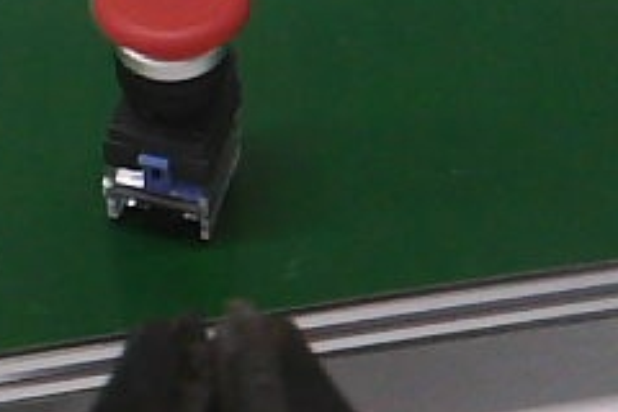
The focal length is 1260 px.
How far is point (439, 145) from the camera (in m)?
0.37
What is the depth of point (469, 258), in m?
0.34
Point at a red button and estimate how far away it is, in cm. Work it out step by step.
Location: (171, 1)
Endpoints: (91, 2), (248, 2)
Apparent span = 248 − 91 = 157 px
Actual span ≈ 3.7 cm
Distance = focal length × actual span / apparent span = 1260 × 3.7 / 157 = 29.7 cm
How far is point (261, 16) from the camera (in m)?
0.41
